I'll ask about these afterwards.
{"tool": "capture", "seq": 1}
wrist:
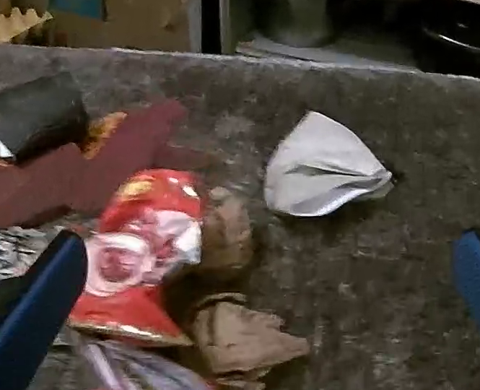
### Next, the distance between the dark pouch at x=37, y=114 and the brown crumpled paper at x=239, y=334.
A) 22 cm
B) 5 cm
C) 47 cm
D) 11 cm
A

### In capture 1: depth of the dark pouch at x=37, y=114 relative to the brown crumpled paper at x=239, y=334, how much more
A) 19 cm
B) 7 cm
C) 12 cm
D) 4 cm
C

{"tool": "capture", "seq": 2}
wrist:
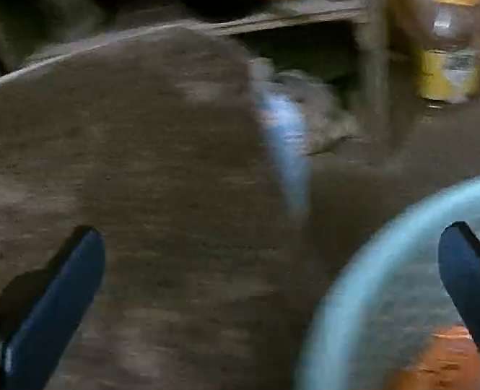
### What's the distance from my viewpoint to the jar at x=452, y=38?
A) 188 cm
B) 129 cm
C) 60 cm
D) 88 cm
D

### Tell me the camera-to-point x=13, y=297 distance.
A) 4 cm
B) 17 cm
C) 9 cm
C

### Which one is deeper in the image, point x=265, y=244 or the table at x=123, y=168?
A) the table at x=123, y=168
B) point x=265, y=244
A

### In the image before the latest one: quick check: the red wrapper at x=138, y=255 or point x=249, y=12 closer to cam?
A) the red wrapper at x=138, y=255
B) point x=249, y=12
A

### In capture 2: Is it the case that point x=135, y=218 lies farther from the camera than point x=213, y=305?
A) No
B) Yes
B

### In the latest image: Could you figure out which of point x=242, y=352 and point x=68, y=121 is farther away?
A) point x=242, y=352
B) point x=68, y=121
B

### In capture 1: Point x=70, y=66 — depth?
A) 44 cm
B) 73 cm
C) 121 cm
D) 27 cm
A

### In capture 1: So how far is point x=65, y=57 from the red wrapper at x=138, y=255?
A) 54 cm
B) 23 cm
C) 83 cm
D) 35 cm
D

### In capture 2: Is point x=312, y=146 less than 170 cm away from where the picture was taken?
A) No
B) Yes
B

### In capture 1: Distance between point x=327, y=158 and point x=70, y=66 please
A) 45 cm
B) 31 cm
B

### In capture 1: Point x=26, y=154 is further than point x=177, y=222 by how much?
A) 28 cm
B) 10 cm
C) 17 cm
B

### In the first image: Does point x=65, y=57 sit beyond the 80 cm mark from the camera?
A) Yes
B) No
B

